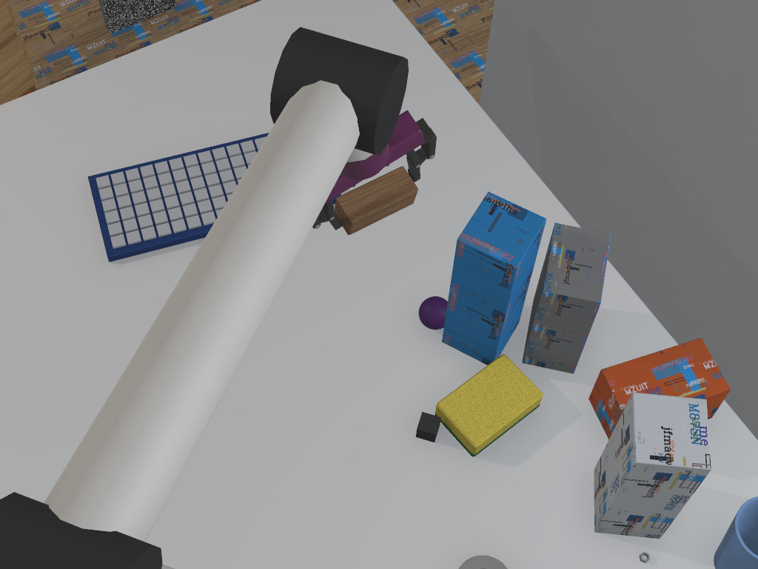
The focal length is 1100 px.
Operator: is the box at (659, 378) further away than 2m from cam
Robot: no
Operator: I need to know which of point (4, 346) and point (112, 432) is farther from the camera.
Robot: point (4, 346)
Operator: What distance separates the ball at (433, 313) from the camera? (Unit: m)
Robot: ~1.29m
